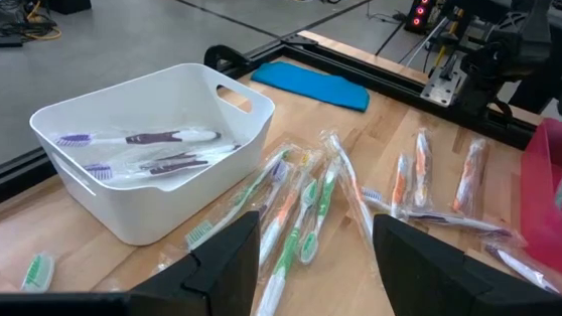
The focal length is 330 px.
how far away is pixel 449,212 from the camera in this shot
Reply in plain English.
Pixel 449,212 lies at roughly 38 centimetres from the camera.

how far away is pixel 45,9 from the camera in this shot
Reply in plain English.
Pixel 45,9 lies at roughly 262 centimetres from the camera.

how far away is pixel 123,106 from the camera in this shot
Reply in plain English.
Pixel 123,106 lies at roughly 34 centimetres from the camera.

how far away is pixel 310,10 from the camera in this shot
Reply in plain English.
Pixel 310,10 lies at roughly 379 centimetres from the camera.

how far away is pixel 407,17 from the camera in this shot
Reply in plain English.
Pixel 407,17 lies at roughly 373 centimetres from the camera.

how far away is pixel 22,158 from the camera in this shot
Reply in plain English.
Pixel 22,158 lies at roughly 33 centimetres from the camera.

